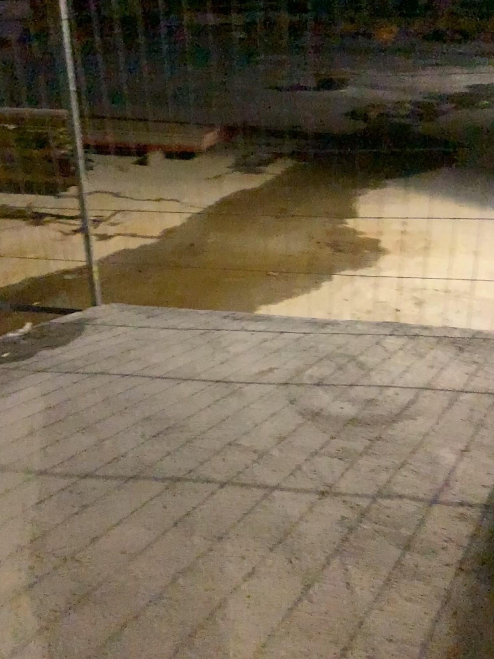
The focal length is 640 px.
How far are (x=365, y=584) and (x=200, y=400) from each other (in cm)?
106

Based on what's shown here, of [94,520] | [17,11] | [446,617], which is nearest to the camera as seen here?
[446,617]

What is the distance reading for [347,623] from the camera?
157 cm

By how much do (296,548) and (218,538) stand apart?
23 cm

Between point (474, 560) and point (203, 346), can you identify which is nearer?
point (474, 560)

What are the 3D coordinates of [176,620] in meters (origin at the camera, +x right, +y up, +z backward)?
(-0.18, -0.73, -1.61)

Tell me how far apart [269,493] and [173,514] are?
0.31 meters

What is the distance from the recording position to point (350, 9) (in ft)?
8.36

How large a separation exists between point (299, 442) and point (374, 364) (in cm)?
61

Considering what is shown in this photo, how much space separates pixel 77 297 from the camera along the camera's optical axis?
382 centimetres

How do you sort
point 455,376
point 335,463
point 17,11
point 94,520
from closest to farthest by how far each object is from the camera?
1. point 94,520
2. point 335,463
3. point 455,376
4. point 17,11

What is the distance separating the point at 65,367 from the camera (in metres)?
2.85

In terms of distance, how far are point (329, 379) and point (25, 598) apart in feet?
4.55

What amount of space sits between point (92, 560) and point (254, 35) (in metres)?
2.14

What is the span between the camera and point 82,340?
3.08 metres

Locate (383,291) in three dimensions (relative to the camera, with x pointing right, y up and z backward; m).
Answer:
(0.82, 0.22, -3.84)

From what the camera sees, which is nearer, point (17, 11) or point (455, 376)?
point (455, 376)

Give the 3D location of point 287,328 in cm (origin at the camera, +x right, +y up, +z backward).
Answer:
(19, 1, -303)

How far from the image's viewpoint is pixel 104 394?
8.59 ft

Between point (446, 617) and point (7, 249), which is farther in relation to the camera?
point (7, 249)

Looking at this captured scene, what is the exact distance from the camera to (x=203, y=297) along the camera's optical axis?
3.97 metres

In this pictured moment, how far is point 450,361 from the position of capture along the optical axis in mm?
2638

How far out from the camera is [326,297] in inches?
151
